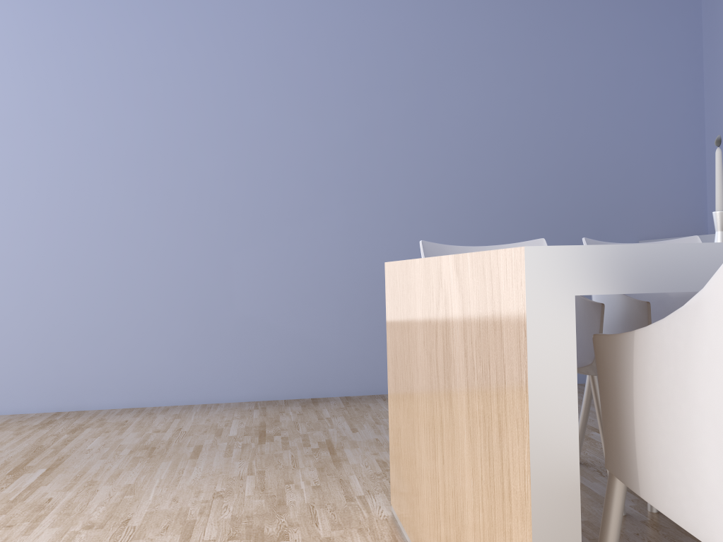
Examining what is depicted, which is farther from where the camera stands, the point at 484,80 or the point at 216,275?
the point at 484,80

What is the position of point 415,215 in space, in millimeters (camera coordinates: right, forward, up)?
(306, 3577, 319)

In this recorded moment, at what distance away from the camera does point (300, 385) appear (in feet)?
11.4

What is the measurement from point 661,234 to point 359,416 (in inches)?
86.4

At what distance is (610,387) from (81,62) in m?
3.28

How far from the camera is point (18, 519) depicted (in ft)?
5.97

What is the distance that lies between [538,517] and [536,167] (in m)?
3.11

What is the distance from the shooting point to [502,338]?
911 millimetres

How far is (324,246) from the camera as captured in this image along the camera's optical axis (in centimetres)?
350

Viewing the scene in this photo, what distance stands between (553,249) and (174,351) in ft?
9.45

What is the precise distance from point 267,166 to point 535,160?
5.12 ft

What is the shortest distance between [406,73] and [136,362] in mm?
2189

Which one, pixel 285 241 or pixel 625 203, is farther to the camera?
pixel 625 203

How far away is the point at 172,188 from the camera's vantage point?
3382 millimetres

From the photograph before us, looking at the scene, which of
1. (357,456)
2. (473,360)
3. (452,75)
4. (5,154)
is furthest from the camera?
(452,75)

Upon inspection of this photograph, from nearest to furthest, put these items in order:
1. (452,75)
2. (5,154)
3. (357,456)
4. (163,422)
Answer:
1. (357,456)
2. (163,422)
3. (5,154)
4. (452,75)

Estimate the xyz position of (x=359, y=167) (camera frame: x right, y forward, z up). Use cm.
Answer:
(-1, 353, 58)

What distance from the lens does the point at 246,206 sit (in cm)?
344

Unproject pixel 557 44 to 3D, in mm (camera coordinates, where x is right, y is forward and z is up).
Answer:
(1163, 3711, 1339)

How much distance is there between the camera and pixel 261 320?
3446 mm

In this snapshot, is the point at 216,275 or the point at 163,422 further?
the point at 216,275

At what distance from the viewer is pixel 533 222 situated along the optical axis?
3681mm

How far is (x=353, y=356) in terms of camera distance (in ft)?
11.5
